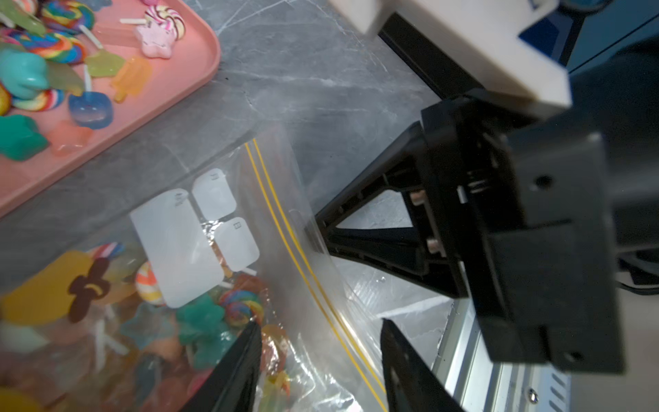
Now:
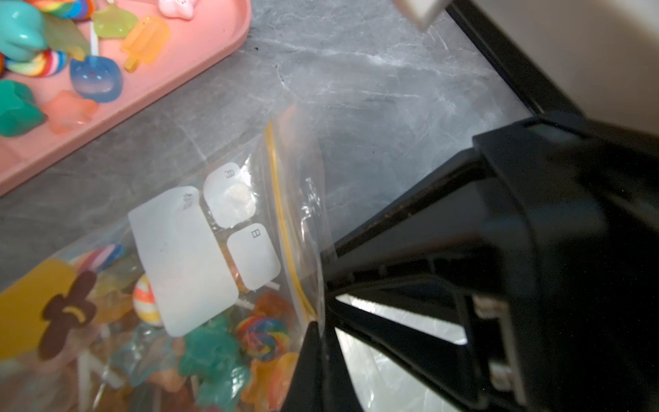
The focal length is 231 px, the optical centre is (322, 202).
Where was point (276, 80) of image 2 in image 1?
[244, 103]
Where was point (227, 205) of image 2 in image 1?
[213, 202]
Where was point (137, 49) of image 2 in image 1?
[125, 84]
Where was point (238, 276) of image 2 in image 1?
[223, 261]
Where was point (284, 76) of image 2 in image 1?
[251, 99]
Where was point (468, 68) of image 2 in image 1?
[405, 85]
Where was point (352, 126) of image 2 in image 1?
[312, 137]
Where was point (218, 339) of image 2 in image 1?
[209, 310]
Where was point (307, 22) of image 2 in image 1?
[268, 55]
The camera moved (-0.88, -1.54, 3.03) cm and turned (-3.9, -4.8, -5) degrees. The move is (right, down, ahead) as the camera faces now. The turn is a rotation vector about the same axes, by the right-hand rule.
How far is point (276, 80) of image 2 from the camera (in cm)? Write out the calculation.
Same point in image 1: (244, 103)
Lens distortion: small, but non-square pixels can throw off triangulation
Depth ≈ 15.4 cm
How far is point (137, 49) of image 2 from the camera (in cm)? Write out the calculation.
Same point in image 1: (125, 84)
Lens distortion: small, but non-square pixels can throw off triangulation
Depth ≈ 12.7 cm
